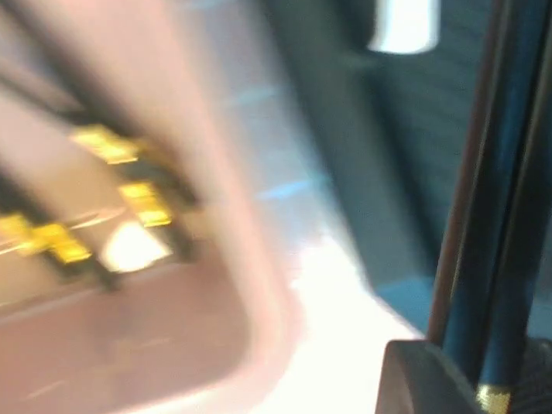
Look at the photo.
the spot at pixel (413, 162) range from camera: 28.1 centimetres
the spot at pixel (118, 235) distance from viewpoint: 29.8 centimetres
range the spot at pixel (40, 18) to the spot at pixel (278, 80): 10.2 centimetres
